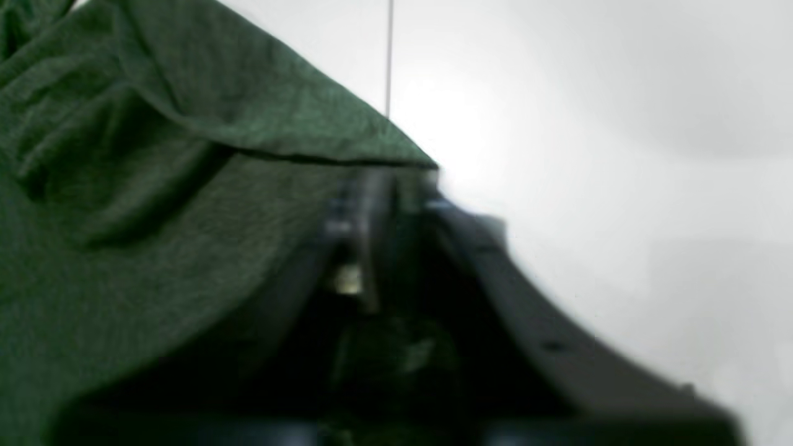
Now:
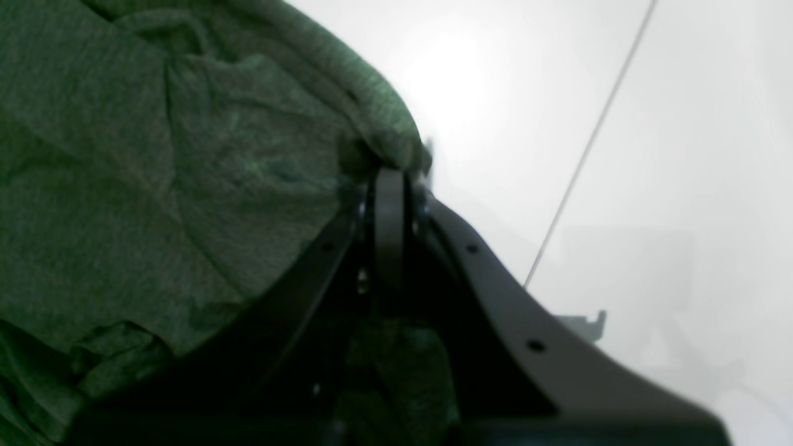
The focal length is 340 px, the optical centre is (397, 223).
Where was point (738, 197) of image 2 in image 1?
[574, 211]
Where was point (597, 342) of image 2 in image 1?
hidden
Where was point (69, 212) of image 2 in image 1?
out of view
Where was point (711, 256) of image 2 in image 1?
[576, 282]
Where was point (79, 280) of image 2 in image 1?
out of view
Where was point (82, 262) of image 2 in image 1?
out of view
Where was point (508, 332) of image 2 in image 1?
on the gripper
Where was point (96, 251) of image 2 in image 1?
out of view
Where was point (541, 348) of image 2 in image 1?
on the gripper
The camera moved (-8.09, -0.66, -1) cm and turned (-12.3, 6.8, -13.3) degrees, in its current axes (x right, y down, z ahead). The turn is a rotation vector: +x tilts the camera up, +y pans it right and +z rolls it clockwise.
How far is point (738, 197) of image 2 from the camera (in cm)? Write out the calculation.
Match in image 1: (574, 211)
Lens distortion: small
With the camera's turn undone = (574, 211) rotated by (12.3, -6.8, 13.3) degrees = (535, 175)
Disparity in x = 535 − 738 = -203 px
Pixels from centre = 535 − 397 = 138 px
Depth = (focal length × move right − pixels from centre × move ahead) ÷ disparity = (340 × (-8.09) − 138 × (-1)) ÷ (-203) = (-2750.6 − (-138)) ÷ (-203) = -2612.6 ÷ (-203) = 12.9 cm
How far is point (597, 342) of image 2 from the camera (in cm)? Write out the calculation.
Match in image 1: hidden, so can't triangulate
Depth ≈ 14.5 cm
